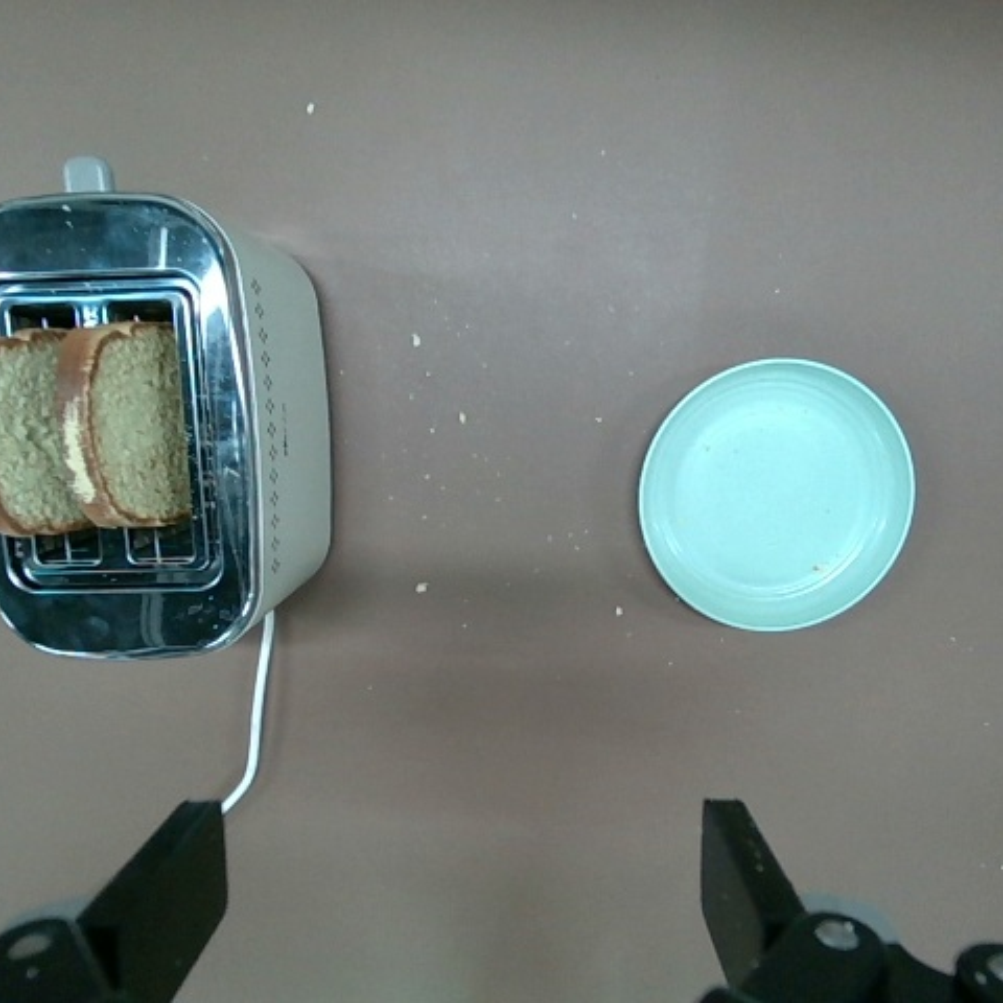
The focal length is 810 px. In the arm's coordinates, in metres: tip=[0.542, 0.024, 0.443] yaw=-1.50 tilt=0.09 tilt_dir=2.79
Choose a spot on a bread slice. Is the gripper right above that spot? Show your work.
Bread slice: pixel (118, 381)
Where the gripper would land: (526, 489)
Gap right in the picture ≈ -0.195 m
Gap up in the picture ≈ 0.088 m
Picture right, in the arm's axes = (cos(yaw), sin(yaw)) = (cos(-1.50), sin(-1.50)) = (0.071, -0.997)
Picture up, in the arm's axes = (-sin(yaw), cos(yaw)) = (0.997, 0.071)
Move = gap right * picture right + gap up * picture up = -0.195 * (0.071, -0.997) + 0.088 * (0.997, 0.071) = (0.074, 0.201) m
Goal = tip + move = (0.542, 0.024) + (0.074, 0.201) = (0.616, 0.225) m
Distance to move = sqrt(0.074^2 + 0.201^2) = 0.214 m
Lined up (within 0.02 m)? 0.214 >= 0.02, so no
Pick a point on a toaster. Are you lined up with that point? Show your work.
Toaster: pixel (88, 255)
Where the gripper would land: (526, 489)
Gap right in the picture ≈ -0.216 m
Gap up in the picture ≈ 0.152 m
Picture right, in the arm's axes = (cos(yaw), sin(yaw)) = (cos(-1.50), sin(-1.50)) = (0.071, -0.997)
Picture up, in the arm's axes = (-sin(yaw), cos(yaw)) = (0.997, 0.071)
Move = gap right * picture right + gap up * picture up = -0.216 * (0.071, -0.997) + 0.152 * (0.997, 0.071) = (0.136, 0.226) m
Goal = tip + move = (0.542, 0.024) + (0.136, 0.226) = (0.678, 0.250) m
Distance to move = sqrt(0.136^2 + 0.226^2) = 0.264 m
Lined up (within 0.02 m)? 0.264 >= 0.02, so no
